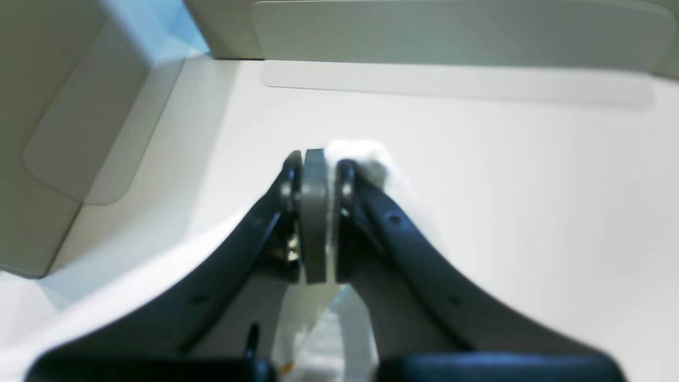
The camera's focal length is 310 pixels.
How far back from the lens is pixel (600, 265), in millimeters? 311
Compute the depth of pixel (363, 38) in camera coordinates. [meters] 0.422
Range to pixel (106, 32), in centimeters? 44.6
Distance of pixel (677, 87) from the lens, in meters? 0.378
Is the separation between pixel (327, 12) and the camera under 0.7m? yes
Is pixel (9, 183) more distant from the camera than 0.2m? yes
